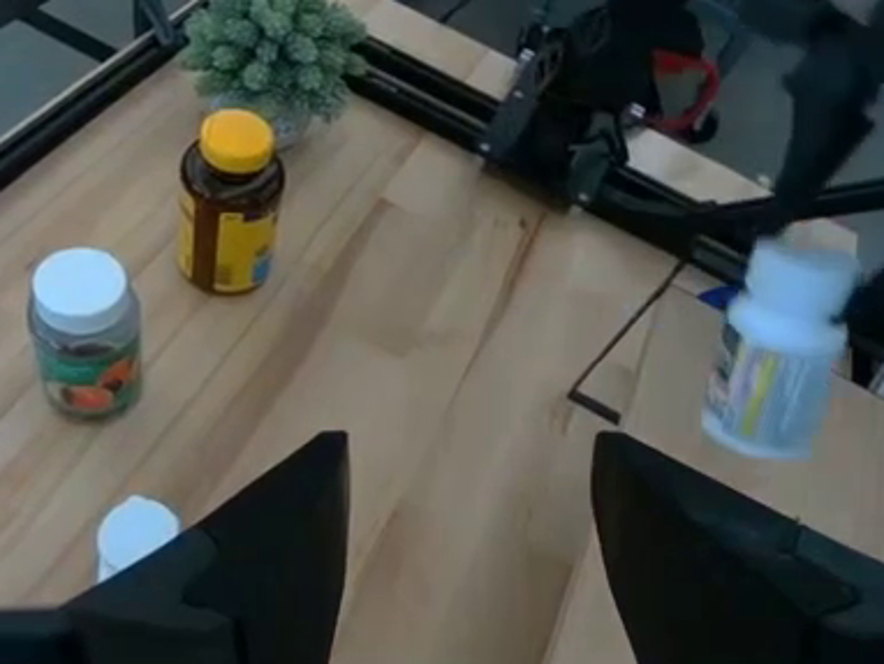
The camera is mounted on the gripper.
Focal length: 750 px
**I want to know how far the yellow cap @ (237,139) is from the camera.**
Close to 49.3 centimetres.

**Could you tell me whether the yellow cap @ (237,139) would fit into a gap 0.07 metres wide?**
yes

